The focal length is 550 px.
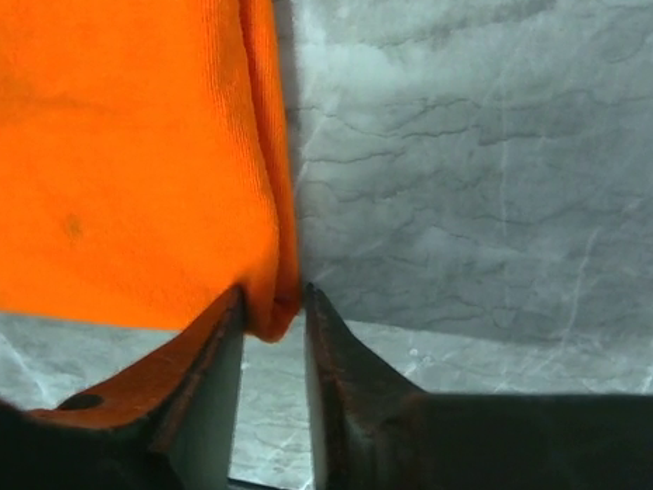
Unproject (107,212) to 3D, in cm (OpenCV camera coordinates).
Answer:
(-5.3, -0.8, 13.1)

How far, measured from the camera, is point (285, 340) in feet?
0.536

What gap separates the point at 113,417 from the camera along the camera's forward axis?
0.065 meters

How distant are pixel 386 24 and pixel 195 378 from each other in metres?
0.072

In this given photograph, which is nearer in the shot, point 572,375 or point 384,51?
point 384,51

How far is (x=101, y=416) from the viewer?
0.066 m

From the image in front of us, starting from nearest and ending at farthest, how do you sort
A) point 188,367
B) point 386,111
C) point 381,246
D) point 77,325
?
1. point 188,367
2. point 386,111
3. point 381,246
4. point 77,325

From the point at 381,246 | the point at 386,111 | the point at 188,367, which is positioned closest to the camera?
the point at 188,367

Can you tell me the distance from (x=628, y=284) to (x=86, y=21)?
0.130 m

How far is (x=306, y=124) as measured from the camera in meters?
0.119

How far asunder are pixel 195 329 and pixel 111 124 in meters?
0.048

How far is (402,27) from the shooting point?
0.339 ft

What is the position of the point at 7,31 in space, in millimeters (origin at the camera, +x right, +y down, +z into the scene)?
(-64, -43, 106)

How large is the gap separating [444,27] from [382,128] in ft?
0.077

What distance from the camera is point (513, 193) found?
0.121 meters

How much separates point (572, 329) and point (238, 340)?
84 mm

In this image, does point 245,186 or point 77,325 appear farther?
point 77,325

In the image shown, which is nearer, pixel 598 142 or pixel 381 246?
pixel 598 142

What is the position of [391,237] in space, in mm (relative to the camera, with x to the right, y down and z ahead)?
(15, -2, 133)

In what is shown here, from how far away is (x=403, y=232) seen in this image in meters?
0.132

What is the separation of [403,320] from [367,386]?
6.7 centimetres

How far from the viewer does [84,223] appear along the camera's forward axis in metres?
0.134

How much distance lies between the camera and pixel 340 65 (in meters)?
0.110
